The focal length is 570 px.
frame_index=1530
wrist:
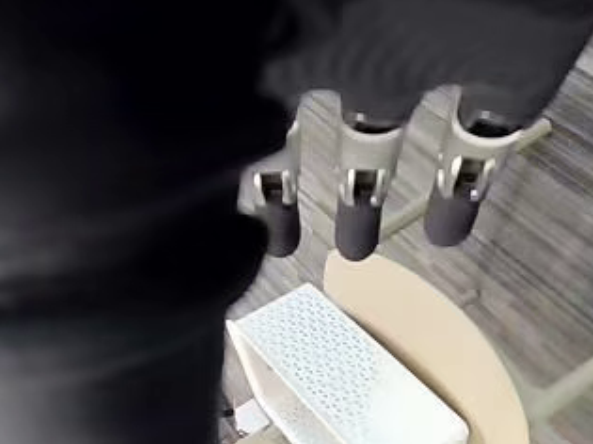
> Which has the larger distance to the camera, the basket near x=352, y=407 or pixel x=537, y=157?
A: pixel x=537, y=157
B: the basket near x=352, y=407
A: pixel x=537, y=157
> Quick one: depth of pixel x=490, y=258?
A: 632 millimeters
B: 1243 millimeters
B: 1243 millimeters
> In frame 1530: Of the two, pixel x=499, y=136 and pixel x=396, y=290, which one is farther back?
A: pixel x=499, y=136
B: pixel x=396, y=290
B: pixel x=396, y=290
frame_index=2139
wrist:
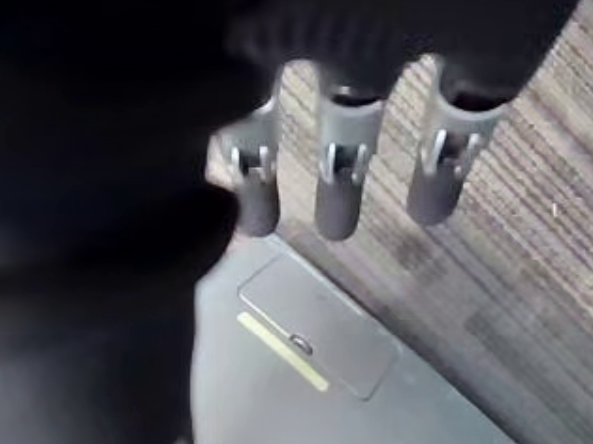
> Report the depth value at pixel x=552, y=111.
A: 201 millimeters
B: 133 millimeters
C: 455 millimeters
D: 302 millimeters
C: 455 millimeters
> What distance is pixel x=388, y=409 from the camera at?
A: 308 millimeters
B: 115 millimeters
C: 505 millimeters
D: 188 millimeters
C: 505 millimeters
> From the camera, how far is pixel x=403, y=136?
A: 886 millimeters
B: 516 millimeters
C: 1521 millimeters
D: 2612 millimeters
B: 516 millimeters
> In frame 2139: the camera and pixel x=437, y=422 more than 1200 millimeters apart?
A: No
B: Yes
A: No
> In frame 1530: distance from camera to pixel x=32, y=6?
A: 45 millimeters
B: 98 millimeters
A: 45 millimeters
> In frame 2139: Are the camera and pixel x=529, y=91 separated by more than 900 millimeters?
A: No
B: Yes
A: No
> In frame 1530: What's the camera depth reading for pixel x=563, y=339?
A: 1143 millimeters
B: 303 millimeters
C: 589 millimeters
A: 1143 millimeters
